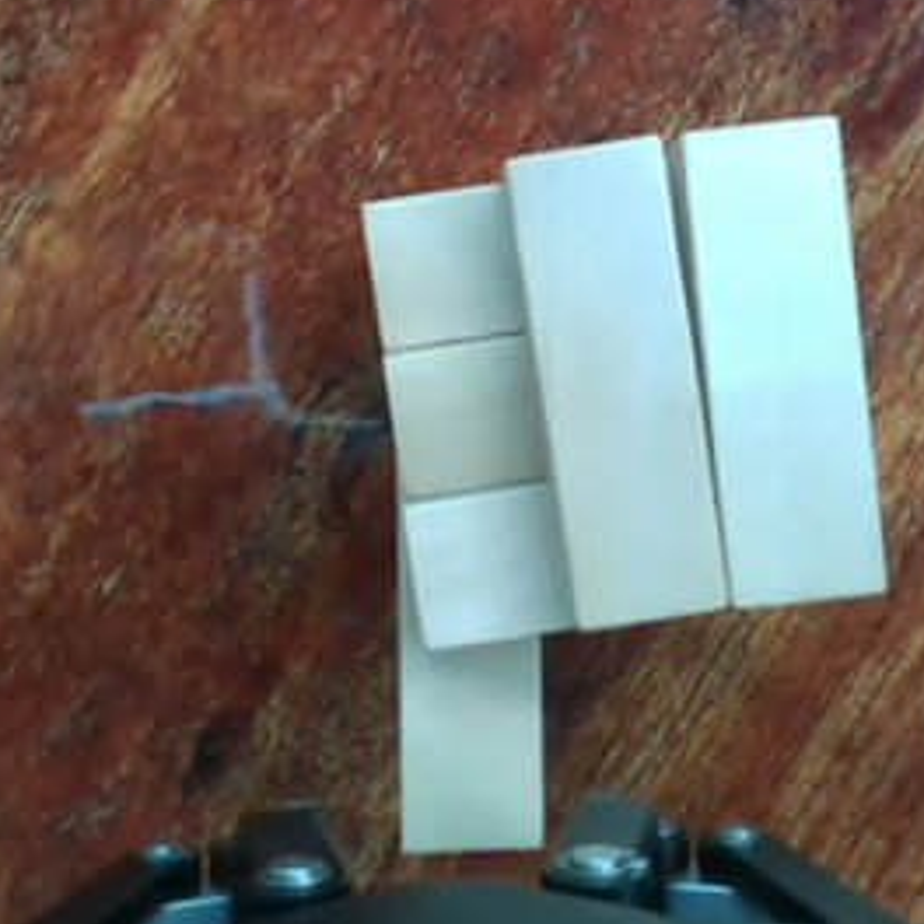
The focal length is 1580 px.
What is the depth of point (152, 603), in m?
0.348
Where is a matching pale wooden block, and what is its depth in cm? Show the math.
Position in the image: (761, 173)
Endpoints: (754, 128), (805, 598)
Apparent size = √((805 − 754)² + (598 − 128)²) = 473 px
Physical size ≈ 7.4 cm
Depth = focal length × physical size ÷ apparent size = 1580 × 7.4 ÷ 473 = 24.7 cm
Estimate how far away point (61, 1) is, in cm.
34.5
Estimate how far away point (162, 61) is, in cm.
34.6
